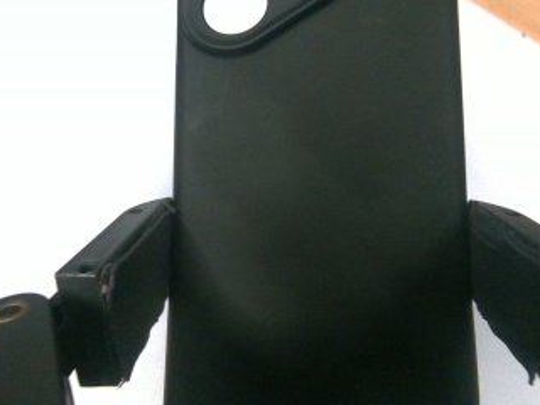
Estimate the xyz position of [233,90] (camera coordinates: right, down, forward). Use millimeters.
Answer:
(-10, -33, 107)

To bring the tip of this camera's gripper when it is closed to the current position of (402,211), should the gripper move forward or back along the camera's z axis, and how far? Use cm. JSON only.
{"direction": "back", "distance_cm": 1.8}

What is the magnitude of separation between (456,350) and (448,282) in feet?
0.054

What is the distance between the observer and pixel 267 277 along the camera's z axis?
97 mm

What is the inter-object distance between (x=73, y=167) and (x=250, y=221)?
0.149 metres

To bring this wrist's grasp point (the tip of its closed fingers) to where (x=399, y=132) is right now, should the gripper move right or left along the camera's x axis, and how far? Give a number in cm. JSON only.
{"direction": "right", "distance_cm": 2.2}

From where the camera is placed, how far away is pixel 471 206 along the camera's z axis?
0.091m

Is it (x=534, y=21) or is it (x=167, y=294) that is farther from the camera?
(x=534, y=21)

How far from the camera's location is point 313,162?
0.099 meters

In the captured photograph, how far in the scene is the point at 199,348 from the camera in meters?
0.098

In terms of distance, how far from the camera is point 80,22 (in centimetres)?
24.5

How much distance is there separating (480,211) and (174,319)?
0.084 meters

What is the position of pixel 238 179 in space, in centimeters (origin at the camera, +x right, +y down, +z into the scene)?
(-0.9, -0.6, 10.3)

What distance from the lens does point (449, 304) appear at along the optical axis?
0.297 ft

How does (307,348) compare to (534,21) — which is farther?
(534,21)

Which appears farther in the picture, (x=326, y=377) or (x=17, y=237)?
(x=17, y=237)

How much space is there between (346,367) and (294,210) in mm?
42

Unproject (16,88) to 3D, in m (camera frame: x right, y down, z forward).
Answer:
(-0.154, -0.069, 0.224)

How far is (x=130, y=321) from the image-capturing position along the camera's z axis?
0.078 m

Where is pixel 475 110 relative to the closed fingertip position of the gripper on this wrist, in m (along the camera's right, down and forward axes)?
(0.114, -0.063, 0.108)

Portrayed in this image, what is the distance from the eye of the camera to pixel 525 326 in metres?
0.072

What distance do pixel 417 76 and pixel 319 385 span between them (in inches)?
3.35

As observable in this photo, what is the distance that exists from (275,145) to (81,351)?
66 mm

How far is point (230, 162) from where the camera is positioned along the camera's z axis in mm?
104

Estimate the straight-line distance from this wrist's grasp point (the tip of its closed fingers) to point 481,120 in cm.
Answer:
16.7

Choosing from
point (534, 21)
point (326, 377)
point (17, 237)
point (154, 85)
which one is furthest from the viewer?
point (534, 21)

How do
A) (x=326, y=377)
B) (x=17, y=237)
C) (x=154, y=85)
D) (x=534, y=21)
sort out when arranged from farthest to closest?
(x=534, y=21) → (x=154, y=85) → (x=17, y=237) → (x=326, y=377)
